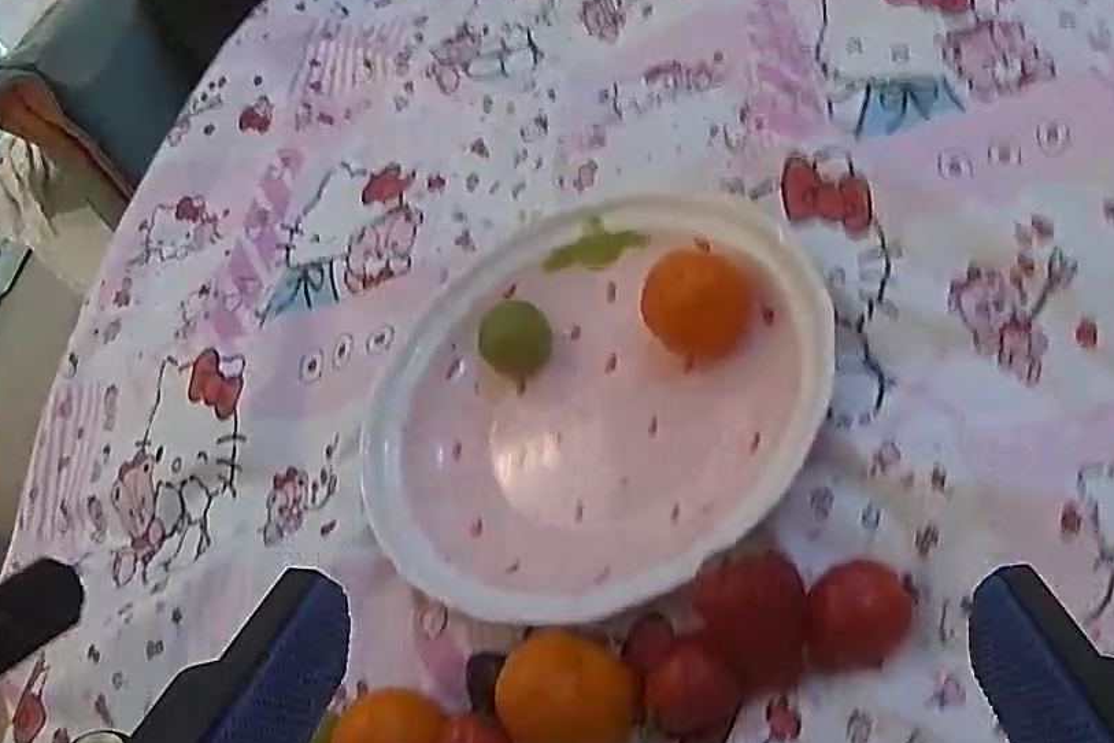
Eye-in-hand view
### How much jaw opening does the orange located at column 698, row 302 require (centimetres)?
4.6 centimetres.

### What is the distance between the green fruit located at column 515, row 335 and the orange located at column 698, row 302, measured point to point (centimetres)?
8.5 centimetres.

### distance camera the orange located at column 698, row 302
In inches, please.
12.6 inches.

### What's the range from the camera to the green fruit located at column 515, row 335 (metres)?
0.356 metres.

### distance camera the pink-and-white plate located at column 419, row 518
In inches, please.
12.6 inches.

